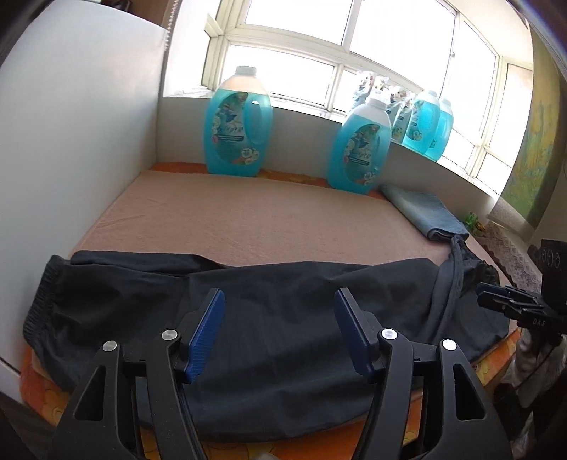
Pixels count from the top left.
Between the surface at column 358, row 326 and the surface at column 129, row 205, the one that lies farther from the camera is the surface at column 129, row 205.
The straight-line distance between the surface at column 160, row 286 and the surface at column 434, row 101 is 98.4 centimeters.
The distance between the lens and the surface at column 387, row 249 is 38.7 centimeters.
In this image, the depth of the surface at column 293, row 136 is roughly 53.1 centimeters.
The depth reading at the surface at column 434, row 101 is 55.2 centimeters.
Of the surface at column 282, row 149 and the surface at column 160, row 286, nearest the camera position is the surface at column 160, row 286.
